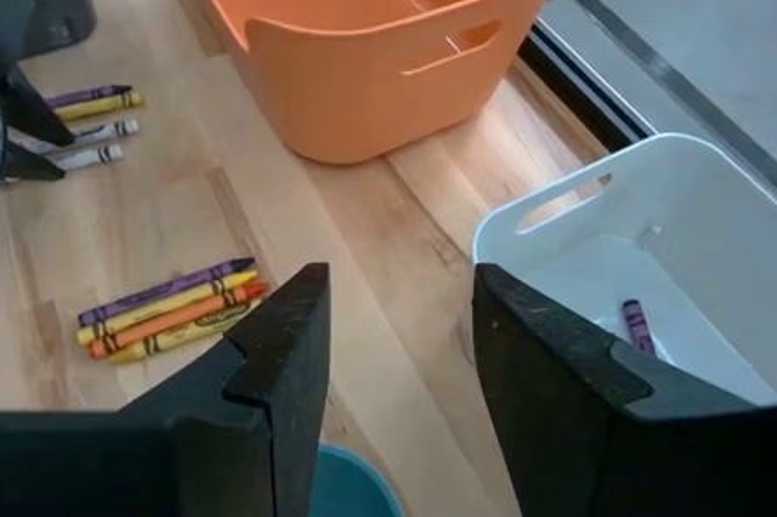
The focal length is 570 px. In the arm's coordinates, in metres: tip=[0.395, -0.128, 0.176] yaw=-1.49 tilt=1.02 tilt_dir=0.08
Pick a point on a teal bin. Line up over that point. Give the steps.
Teal bin: at (352, 493)
Going straight down, the gripper lands at: (381, 493)
Gap right in the image ≈ -0.013 m
Gap up in the image ≈ -0.013 m
Image right, in the arm's axes = (cos(yaw), sin(yaw)) = (cos(-1.49), sin(-1.49)) = (0.081, -0.997)
Image up, in the arm's axes = (-sin(yaw), cos(yaw)) = (0.997, 0.081)
Move = gap right × image right + gap up × image up = -0.013 × (0.081, -0.997) + (-0.013) × (0.997, 0.081) = (-0.014, 0.012) m
Target = tip + move = (0.395, -0.128) + (-0.014, 0.012) = (0.381, -0.116) m
Distance to move = √((-0.014)² + 0.012²) = 0.018 m
Already lined up (within 0.02 m)? 0.018 < 0.02, so yes
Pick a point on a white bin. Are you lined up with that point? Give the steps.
White bin: at (774, 324)
Going straight down, the gripper lands at: (381, 493)
Gap right in the image ≈ 0.186 m
Gap up in the image ≈ 0.065 m
Image right, in the arm's axes = (cos(yaw), sin(yaw)) = (cos(-1.49), sin(-1.49)) = (0.081, -0.997)
Image up, in the arm's axes = (-sin(yaw), cos(yaw)) = (0.997, 0.081)
Move = gap right × image right + gap up × image up = 0.186 × (0.081, -0.997) + 0.065 × (0.997, 0.081) = (0.080, -0.180) m
Target = tip + move = (0.395, -0.128) + (0.080, -0.180) = (0.475, -0.308) m
Distance to move = √(0.080² + (-0.180)²) = 0.197 m
Lined up (within 0.02 m)? 0.197 ≥ 0.02, so no
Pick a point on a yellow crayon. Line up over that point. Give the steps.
Yellow crayon: at (121, 322)
Going straight down, the gripper lands at: (381, 493)
Gap right in the image ≈ -0.129 m
Gap up in the image ≈ 0.074 m
Image right, in the arm's axes = (cos(yaw), sin(yaw)) = (cos(-1.49), sin(-1.49)) = (0.081, -0.997)
Image up, in the arm's axes = (-sin(yaw), cos(yaw)) = (0.997, 0.081)
Move = gap right × image right + gap up × image up = -0.129 × (0.081, -0.997) + 0.074 × (0.997, 0.081) = (0.063, 0.135) m
Target = tip + move = (0.395, -0.128) + (0.063, 0.135) = (0.458, 0.007) m
Distance to move = √(0.063² + 0.135²) = 0.149 m
Already lined up (within 0.02 m)? 0.149 ≥ 0.02, so no
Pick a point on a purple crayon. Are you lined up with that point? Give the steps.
Purple crayon: at (236, 265)
Going straight down, the gripper lands at: (381, 493)
Gap right in the image ≈ -0.076 m
Gap up in the image ≈ 0.110 m
Image right, in the arm's axes = (cos(yaw), sin(yaw)) = (cos(-1.49), sin(-1.49)) = (0.081, -0.997)
Image up, in the arm's axes = (-sin(yaw), cos(yaw)) = (0.997, 0.081)
Move = gap right × image right + gap up × image up = -0.076 × (0.081, -0.997) + 0.110 × (0.997, 0.081) = (0.104, 0.085) m
Target = tip + move = (0.395, -0.128) + (0.104, 0.085) = (0.499, -0.043) m
Distance to move = √(0.104² + 0.085²) = 0.134 m
Lined up (within 0.02 m)? 0.134 ≥ 0.02, so no
